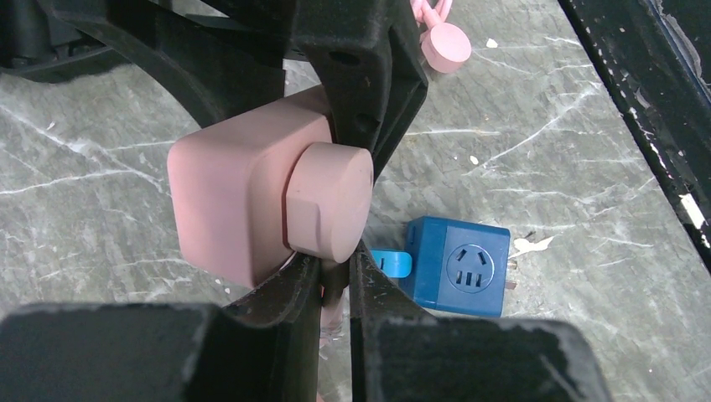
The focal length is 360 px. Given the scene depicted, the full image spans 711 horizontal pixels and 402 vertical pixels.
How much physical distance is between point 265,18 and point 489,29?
27.0 centimetres

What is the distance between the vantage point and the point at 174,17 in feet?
0.369

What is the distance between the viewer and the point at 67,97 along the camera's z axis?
0.307m

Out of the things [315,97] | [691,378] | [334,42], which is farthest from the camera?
[691,378]

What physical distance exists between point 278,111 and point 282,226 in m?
0.038

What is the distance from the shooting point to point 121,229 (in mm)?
293

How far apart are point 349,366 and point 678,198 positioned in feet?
0.999

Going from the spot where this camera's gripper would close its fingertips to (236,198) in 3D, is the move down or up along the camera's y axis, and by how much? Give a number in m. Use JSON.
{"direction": "up", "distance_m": 0.019}

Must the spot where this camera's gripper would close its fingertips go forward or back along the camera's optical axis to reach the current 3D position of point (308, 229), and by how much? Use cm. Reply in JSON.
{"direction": "back", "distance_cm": 4.8}

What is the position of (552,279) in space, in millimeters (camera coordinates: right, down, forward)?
(160, 61, 290)

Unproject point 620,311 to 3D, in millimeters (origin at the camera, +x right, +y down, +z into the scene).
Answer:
(213, 87, 287)

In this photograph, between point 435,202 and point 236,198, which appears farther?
point 435,202

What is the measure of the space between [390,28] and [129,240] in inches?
11.40

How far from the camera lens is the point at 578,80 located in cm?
31.1

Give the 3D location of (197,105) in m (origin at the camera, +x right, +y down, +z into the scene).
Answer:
(-0.059, -0.037, 0.135)

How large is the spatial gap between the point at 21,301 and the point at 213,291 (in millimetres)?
153

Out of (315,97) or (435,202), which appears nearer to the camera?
(315,97)

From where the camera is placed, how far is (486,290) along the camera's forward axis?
0.230 metres

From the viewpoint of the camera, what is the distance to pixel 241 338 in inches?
1.70

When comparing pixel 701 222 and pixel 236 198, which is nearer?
pixel 236 198

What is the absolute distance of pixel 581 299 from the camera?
0.288 meters

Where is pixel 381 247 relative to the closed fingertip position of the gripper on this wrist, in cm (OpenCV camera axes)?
(2.8, 1.8, 14.3)

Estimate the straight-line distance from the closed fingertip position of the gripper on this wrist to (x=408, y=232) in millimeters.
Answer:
129

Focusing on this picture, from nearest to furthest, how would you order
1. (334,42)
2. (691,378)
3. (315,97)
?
(334,42) < (315,97) < (691,378)

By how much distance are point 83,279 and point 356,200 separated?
288 mm

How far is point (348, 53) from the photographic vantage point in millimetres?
82

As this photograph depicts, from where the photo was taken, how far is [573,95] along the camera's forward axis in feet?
1.014
